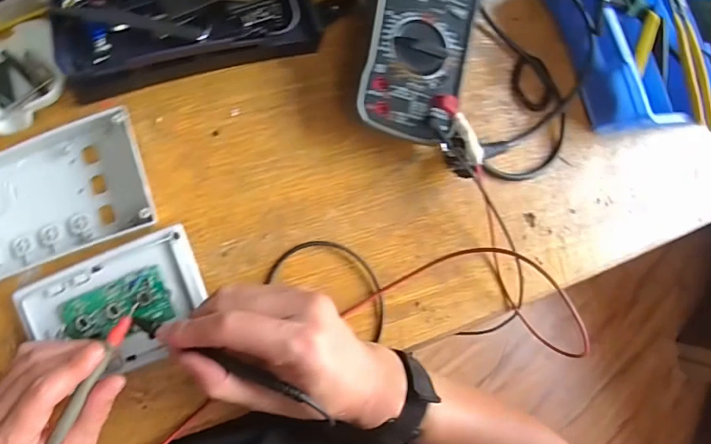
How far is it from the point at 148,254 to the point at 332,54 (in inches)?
8.54

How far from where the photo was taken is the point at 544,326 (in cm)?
146.4

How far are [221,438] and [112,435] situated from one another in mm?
87

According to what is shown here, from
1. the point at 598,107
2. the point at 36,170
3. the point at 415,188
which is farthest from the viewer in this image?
the point at 598,107

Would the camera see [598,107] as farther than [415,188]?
Yes

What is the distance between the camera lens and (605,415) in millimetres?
1556

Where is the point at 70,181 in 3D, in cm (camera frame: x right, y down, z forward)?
(-20.5, -4.0, 31.2)

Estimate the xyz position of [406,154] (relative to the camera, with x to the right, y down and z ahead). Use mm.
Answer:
(43, -57, 397)

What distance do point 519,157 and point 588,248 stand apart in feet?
0.426

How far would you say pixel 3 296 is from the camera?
0.292 metres

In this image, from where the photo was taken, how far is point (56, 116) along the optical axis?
0.322 meters

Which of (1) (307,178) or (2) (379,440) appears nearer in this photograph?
(2) (379,440)

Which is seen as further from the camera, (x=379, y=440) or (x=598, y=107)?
(x=598, y=107)

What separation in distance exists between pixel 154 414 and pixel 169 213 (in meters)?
0.154

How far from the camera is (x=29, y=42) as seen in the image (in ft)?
0.999

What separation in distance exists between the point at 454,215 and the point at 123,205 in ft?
0.873

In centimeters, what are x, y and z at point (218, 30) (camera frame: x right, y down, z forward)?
(-9.0, -14.3, 32.2)

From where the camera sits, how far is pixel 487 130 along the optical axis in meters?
0.430

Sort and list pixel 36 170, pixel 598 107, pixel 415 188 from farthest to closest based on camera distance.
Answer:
pixel 598 107 > pixel 415 188 > pixel 36 170

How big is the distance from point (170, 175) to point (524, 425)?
1.135ft

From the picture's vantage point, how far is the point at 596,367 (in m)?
1.515

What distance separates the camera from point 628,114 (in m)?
0.425

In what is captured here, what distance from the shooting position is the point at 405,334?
1.281 ft
